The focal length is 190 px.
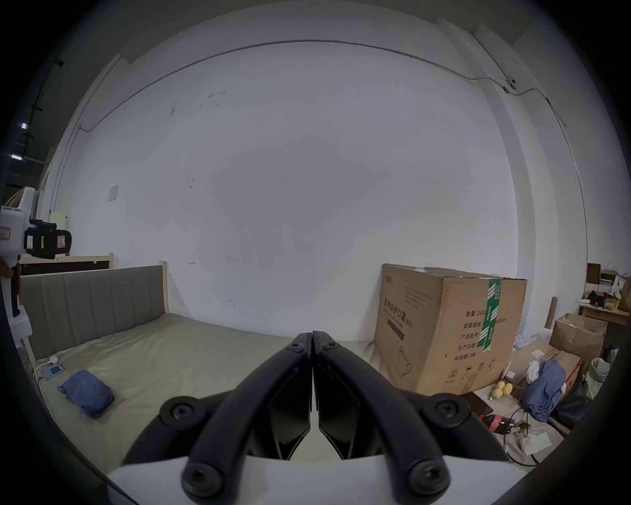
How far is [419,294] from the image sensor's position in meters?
0.612

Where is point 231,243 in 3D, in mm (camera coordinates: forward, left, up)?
(1110, 537, 63)

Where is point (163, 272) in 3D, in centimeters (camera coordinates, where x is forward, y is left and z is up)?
(108.0, 112.8, -14.0)

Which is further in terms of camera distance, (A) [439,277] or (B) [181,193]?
(B) [181,193]

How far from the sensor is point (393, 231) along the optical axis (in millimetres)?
1074

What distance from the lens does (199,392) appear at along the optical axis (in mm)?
463

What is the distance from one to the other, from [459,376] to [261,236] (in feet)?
4.008

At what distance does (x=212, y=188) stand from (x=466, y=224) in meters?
1.800

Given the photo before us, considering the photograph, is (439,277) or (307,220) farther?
(307,220)

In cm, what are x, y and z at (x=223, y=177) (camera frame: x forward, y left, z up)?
(110.9, 62.9, 51.3)

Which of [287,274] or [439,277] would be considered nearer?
[439,277]

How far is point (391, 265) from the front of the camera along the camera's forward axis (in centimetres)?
98.5

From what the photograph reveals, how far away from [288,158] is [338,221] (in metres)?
0.520

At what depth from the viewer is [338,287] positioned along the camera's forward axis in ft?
3.578

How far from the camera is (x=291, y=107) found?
1.088 metres

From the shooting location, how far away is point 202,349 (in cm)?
75.5

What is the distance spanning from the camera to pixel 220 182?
1.110m

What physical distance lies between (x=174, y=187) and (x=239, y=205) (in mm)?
642

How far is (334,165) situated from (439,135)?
899mm

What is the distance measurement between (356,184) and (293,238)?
0.506 meters

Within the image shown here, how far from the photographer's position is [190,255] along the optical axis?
3.674ft
